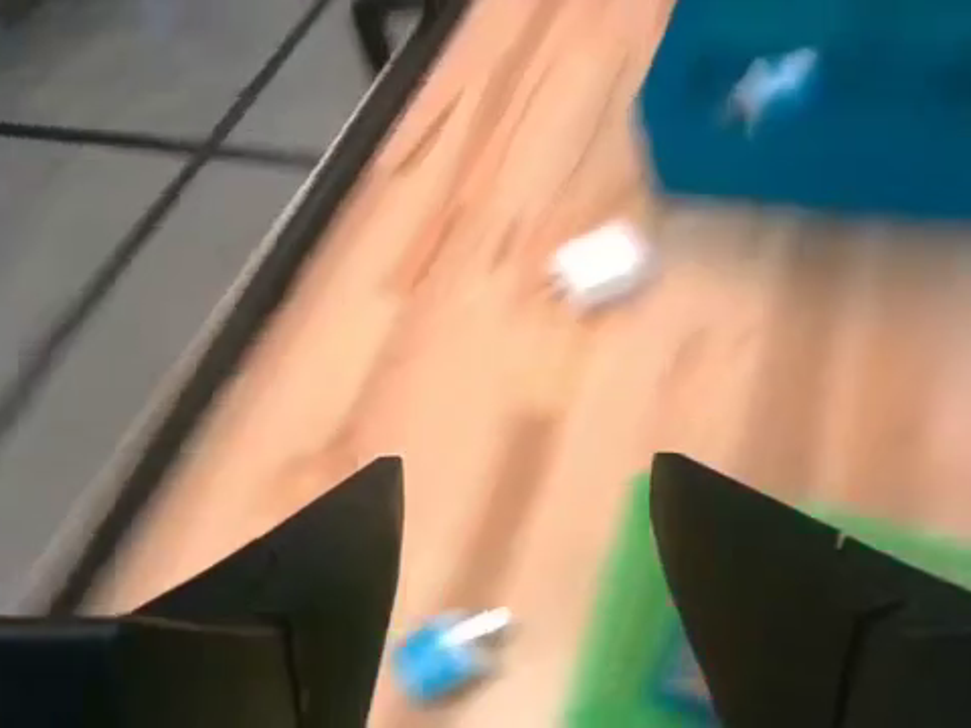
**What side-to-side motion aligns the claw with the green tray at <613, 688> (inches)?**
2.0 in right

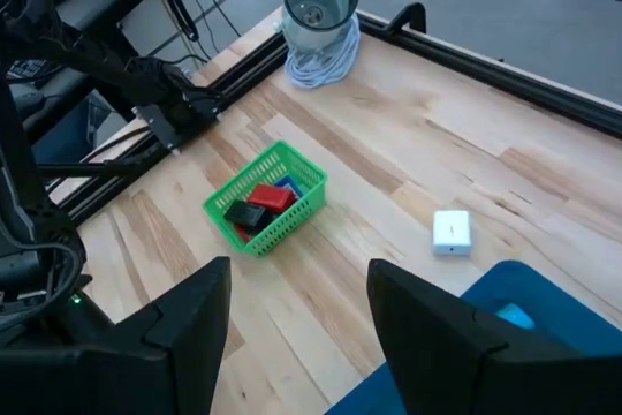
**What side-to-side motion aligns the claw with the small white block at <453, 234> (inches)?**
7.8 in right

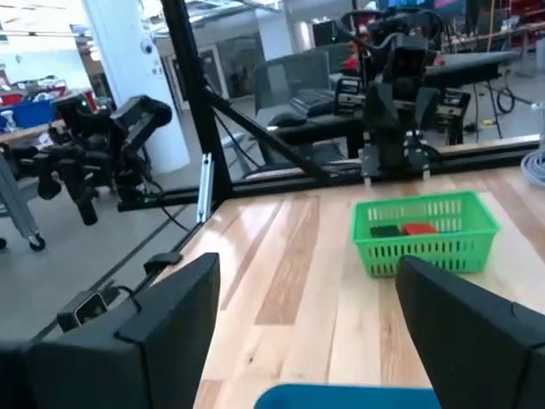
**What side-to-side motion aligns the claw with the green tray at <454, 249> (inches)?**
7.1 in right

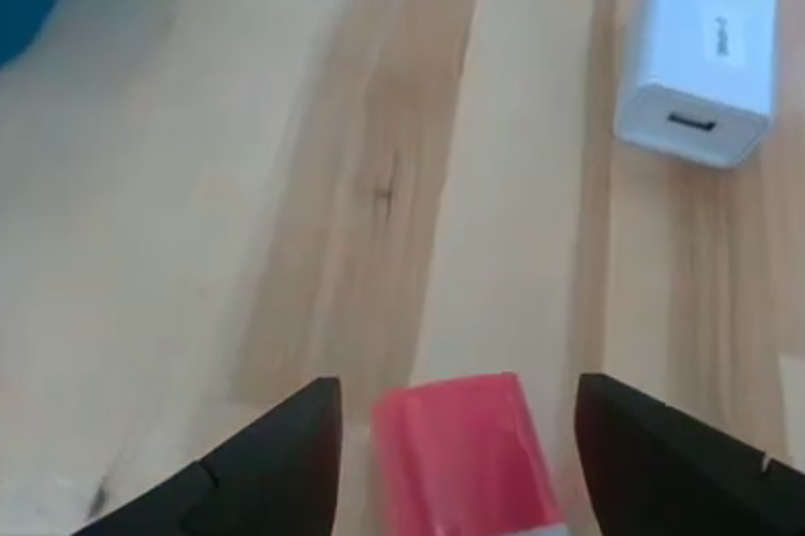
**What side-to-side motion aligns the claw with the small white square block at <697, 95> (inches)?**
2.6 in right

